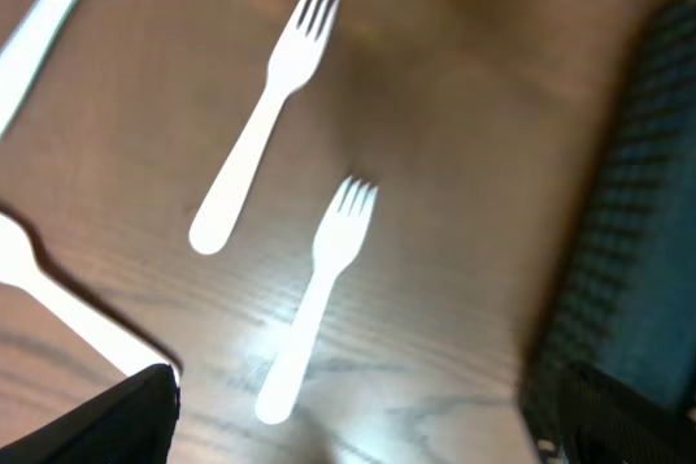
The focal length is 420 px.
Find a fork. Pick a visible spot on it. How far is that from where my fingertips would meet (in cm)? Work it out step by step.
Where the fingertips would meet: at (371, 382), depth ≈ 9.5 cm
Fork: at (342, 230), depth ≈ 25.8 cm
Forward = object depth - fingertip depth = 25.8 - 9.5 = 16.3 cm
Right of the fingertips ≈ -1.9 cm
Down from the fingertips ≈ -3.5 cm
Total distance = √(forward² + right² + down²) = √(16.3² + (-1.9)² + (-3.5)²) = 16.8 cm
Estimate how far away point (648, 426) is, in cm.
6.5
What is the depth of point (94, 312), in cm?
25.7
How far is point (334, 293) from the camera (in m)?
0.263
